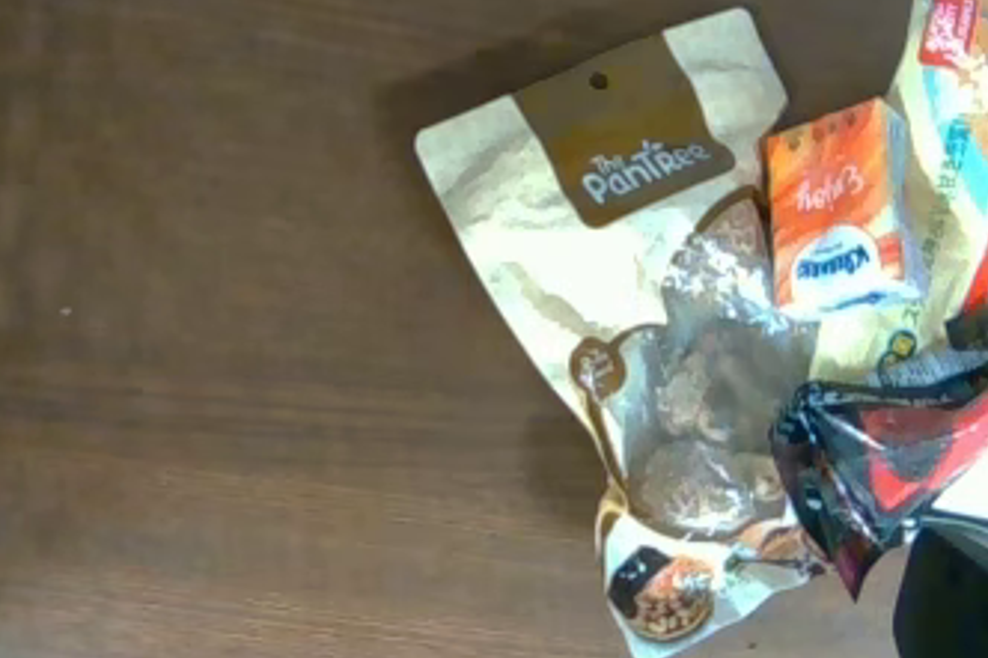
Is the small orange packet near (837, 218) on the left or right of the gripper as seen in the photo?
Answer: right
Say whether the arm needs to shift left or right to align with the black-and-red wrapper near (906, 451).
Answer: right
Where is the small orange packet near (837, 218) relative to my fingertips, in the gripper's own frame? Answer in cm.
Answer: 15.0 to the right / 7.5 down / 25.3 forward
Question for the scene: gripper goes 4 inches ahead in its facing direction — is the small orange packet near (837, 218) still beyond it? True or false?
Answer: True.
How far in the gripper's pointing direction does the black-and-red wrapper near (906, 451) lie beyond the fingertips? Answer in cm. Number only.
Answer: 20.6
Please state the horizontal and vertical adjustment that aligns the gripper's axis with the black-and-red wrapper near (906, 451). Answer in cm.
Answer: 17.0 to the right / 14.4 down
